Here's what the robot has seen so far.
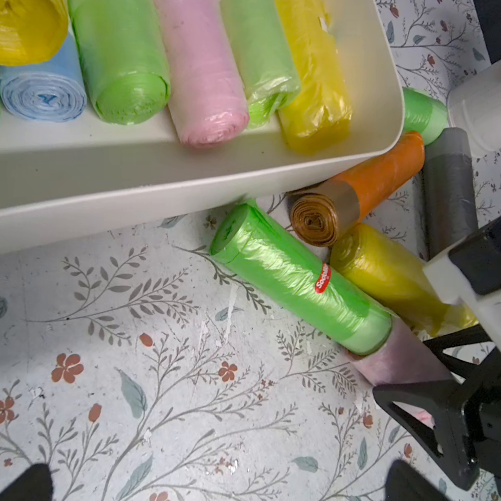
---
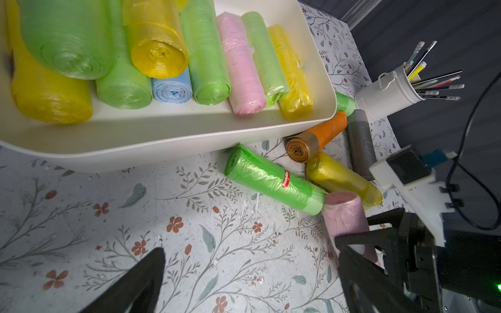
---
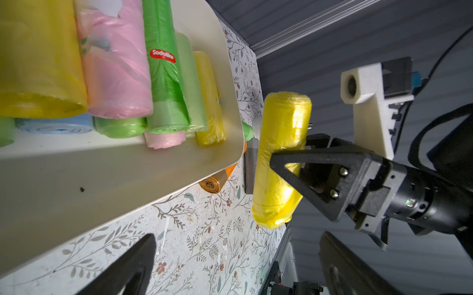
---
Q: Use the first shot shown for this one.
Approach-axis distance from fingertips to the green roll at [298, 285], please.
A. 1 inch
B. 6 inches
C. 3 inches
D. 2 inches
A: B
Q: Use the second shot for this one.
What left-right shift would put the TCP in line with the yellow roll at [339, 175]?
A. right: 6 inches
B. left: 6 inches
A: A
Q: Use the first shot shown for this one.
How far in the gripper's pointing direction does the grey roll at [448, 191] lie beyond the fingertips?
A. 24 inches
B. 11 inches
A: B
